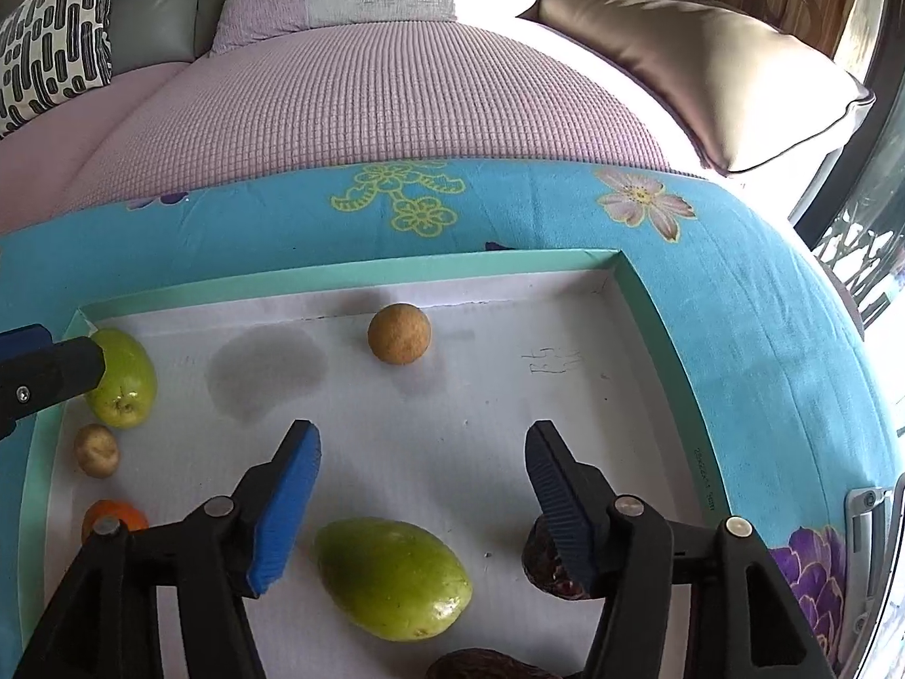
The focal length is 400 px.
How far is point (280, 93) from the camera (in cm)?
32.8
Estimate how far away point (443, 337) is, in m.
0.18
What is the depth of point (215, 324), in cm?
18.3
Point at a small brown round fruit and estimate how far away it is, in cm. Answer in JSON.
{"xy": [397, 333], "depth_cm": 16.5}
